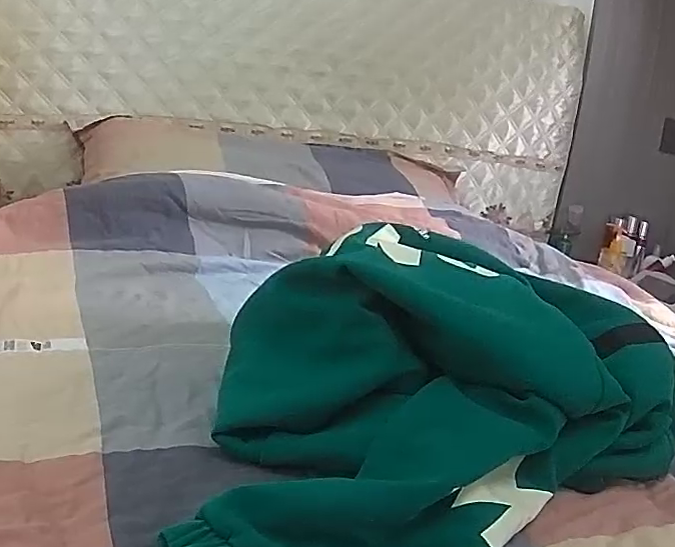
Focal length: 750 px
### Please report the distance between the lens and the spot at pixel <561, 46>.
1616 mm

### what is distance of the spot at pixel <673, 151> to the camera
1840 mm

### Calculate the distance from the spot at pixel <155, 504> to the spot at pixel <585, 434>.
398 mm

### Please verify whether the lens is less than 400 mm from the spot at pixel <625, 469>.
no

### Depth estimate for the spot at pixel <155, 504>, please.
538 mm

### Next: the spot at pixel <543, 168> or the spot at pixel <609, 390>, which is closer to the camera?
the spot at pixel <609, 390>

